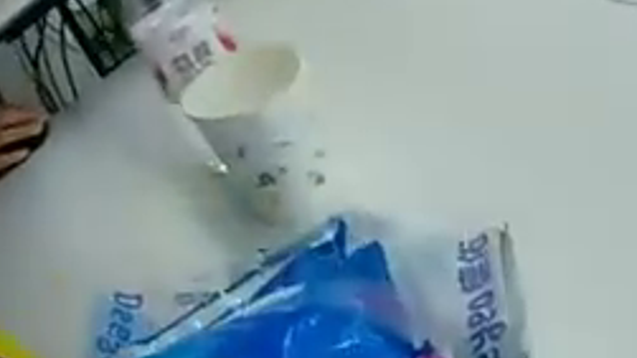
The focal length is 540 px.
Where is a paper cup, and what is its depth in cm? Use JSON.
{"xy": [237, 123], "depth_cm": 24.3}
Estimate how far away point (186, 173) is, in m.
0.368
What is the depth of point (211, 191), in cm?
34.2
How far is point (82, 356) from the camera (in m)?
0.266
